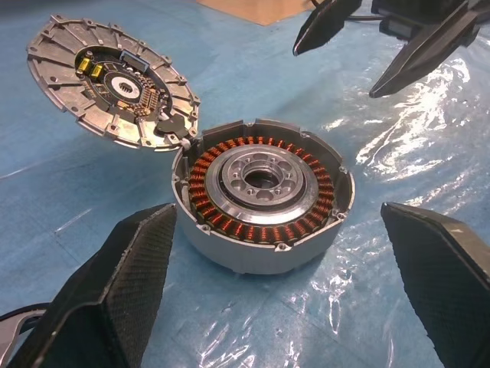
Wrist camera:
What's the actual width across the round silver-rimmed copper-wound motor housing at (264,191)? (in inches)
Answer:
About 3.5 inches.
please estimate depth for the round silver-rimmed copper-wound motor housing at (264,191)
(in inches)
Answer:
About 6.0 inches.
